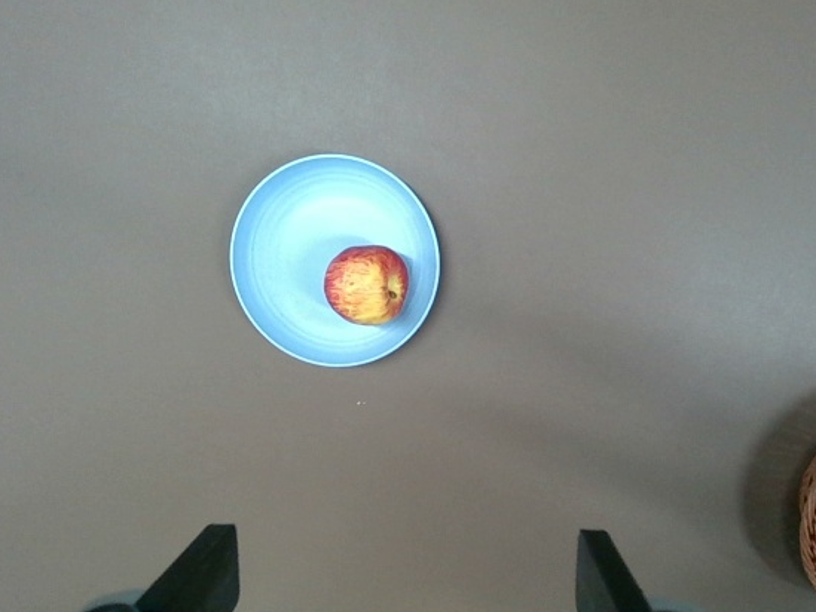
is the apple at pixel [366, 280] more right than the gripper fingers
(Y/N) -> N
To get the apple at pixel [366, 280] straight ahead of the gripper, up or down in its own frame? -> up
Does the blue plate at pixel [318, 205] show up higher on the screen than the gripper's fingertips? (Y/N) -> Y
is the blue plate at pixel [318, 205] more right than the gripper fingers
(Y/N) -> N
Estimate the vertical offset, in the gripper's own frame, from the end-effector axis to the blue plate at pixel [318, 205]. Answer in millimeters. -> 161 mm up
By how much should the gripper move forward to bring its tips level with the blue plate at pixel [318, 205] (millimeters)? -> 400 mm
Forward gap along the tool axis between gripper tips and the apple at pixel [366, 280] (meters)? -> 0.340 m
